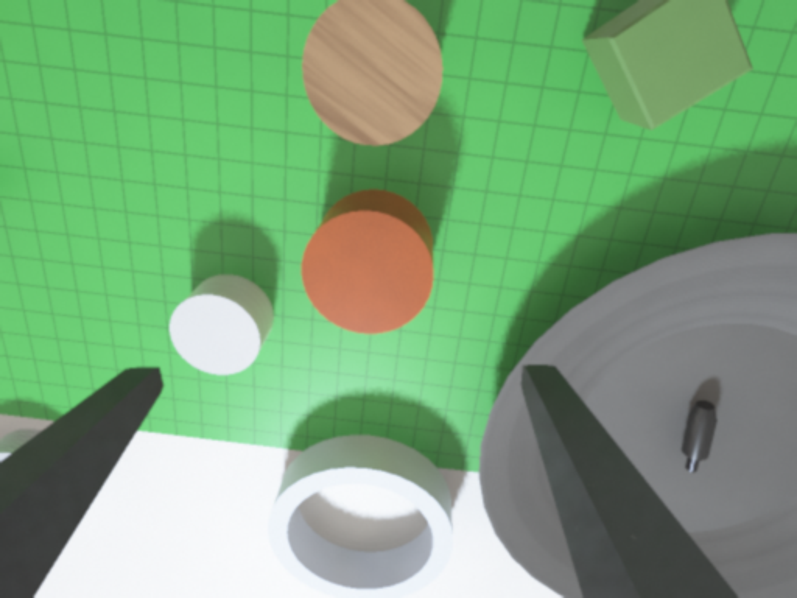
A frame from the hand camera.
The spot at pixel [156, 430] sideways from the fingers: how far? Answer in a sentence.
The off-center distance of the spot at pixel [156, 430] from the gripper centerline is 11.7 centimeters to the left.

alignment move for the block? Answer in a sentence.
To point right at the block, I need to shift 9.5 centimeters to the right and 6.8 centimeters up.

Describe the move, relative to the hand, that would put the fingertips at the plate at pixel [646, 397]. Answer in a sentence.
Your fingertips get to the plate if you move the hand 12.9 centimeters to the right, 7.9 centimeters down and 10.8 centimeters forward.

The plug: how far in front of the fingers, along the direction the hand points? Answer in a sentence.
Moving straight along its axis, the tool tip reaches the level of the plug after 9.7 centimeters.

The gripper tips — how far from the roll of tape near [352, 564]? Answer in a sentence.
The gap from the gripper tips to the roll of tape near [352, 564] is around 22.5 centimeters.

